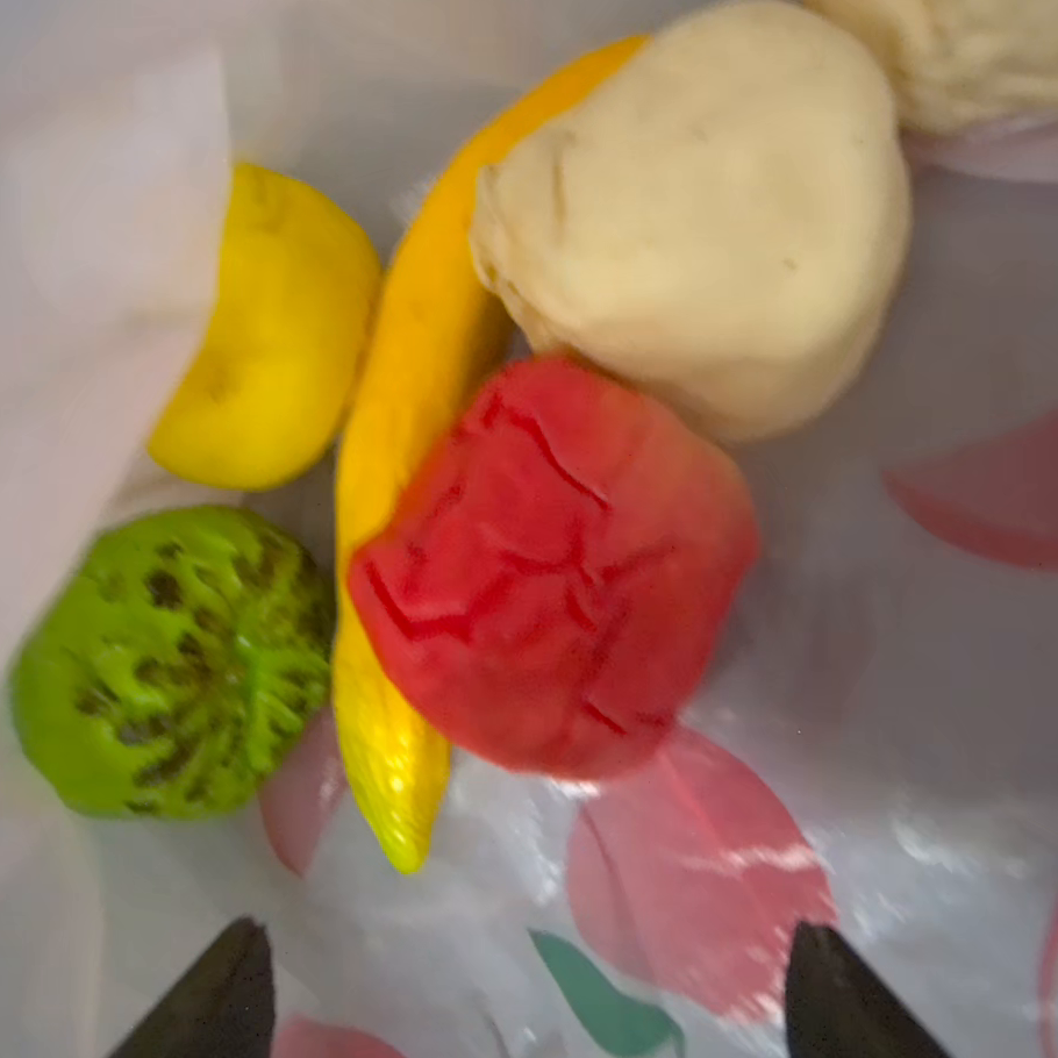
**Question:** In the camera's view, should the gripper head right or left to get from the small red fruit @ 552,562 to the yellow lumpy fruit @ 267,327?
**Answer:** Left.

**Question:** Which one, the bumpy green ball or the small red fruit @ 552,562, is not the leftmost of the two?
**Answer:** The small red fruit.

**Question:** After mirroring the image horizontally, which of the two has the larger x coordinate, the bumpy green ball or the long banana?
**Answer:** The bumpy green ball.

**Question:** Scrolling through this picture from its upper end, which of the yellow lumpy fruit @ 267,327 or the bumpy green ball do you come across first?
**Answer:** The yellow lumpy fruit.

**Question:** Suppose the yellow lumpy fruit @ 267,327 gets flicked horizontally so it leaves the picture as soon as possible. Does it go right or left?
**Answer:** Left.

